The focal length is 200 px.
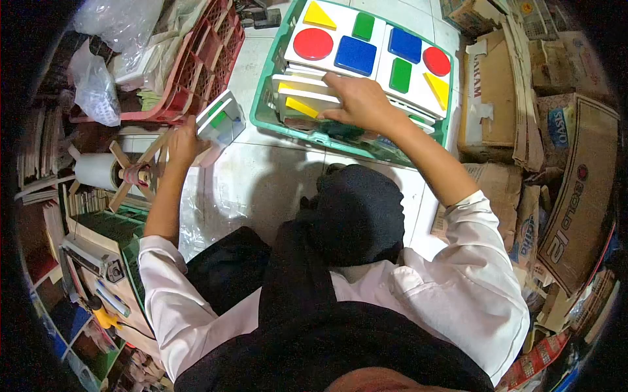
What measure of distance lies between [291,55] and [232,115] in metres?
0.220

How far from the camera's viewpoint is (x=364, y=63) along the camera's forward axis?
0.354 m

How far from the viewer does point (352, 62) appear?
35.1cm

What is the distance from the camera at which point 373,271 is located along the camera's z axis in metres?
0.257

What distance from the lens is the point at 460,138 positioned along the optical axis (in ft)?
2.169

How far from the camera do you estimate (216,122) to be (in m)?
0.399

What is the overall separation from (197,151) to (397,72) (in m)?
0.480

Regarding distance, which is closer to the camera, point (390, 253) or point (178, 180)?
point (390, 253)

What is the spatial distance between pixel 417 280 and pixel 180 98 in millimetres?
572

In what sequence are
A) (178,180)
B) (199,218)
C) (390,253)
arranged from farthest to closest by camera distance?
(199,218) → (178,180) → (390,253)

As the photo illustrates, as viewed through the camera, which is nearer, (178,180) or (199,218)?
(178,180)

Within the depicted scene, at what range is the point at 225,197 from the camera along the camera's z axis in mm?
626

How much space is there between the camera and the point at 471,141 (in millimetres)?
596

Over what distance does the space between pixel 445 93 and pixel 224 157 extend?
67.9 cm

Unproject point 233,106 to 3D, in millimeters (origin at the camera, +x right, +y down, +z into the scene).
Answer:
(-224, -231, 429)

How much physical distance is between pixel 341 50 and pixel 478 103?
0.580m

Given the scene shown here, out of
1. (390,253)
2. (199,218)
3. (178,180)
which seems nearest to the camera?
(390,253)

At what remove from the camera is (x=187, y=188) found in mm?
601

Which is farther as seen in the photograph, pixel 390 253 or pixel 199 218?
pixel 199 218

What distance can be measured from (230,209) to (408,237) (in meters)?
0.672

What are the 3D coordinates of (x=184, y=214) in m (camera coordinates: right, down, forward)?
(-0.512, 0.061, 0.614)

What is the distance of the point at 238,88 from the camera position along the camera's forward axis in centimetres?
55.6

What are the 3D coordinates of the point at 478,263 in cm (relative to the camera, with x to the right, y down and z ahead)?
(16.9, 7.1, 16.2)
